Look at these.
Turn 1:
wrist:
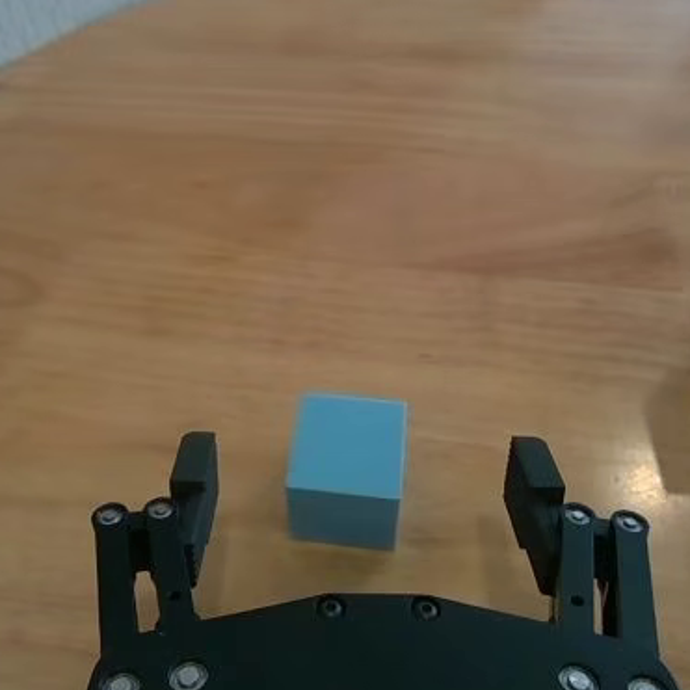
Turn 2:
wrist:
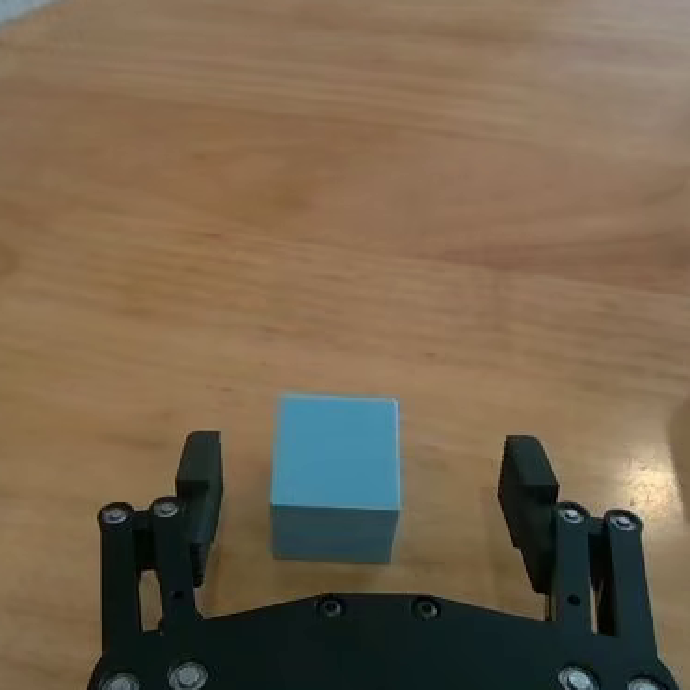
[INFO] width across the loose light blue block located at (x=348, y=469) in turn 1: 3.0 cm
